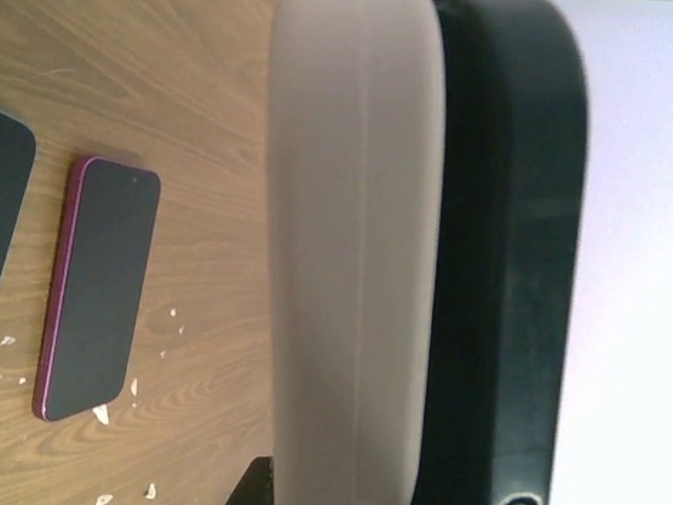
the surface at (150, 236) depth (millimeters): 344
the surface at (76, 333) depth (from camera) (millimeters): 295
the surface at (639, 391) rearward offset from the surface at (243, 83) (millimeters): 256
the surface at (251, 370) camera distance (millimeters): 590
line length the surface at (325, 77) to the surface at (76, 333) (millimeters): 296
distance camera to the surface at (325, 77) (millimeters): 41
